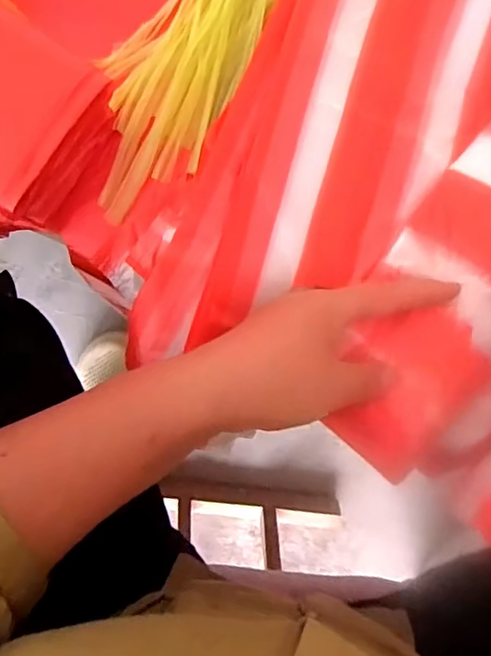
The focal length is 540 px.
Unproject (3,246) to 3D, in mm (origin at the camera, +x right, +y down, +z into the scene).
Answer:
(-397, -137, 823)

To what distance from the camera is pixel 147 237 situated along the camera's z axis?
1.205ft

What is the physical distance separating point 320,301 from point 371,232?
7.8 cm

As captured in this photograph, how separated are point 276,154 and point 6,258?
61.9 cm

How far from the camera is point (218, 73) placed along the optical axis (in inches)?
15.24

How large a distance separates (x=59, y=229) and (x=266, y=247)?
0.163 metres

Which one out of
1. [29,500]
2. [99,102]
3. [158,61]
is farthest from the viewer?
[158,61]

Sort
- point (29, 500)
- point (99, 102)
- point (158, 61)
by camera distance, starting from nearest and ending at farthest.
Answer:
1. point (29, 500)
2. point (99, 102)
3. point (158, 61)

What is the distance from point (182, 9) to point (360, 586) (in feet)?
1.717

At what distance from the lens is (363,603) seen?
517 millimetres

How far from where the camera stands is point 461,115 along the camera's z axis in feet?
1.196

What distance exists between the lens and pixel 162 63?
38.3 cm

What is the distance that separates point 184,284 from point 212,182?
71 mm

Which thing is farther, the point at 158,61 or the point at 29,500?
the point at 158,61

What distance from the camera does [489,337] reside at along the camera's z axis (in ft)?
1.208

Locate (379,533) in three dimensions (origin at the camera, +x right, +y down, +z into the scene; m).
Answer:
(0.184, 0.288, 0.902)

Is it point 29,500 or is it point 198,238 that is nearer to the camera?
point 29,500

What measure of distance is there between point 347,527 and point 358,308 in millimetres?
644

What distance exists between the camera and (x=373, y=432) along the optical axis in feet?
1.187

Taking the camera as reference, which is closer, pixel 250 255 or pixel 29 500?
pixel 29 500

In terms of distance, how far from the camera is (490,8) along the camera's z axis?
0.352m

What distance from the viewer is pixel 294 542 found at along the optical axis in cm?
87.5

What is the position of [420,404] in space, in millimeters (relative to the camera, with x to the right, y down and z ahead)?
(100, 41, 362)
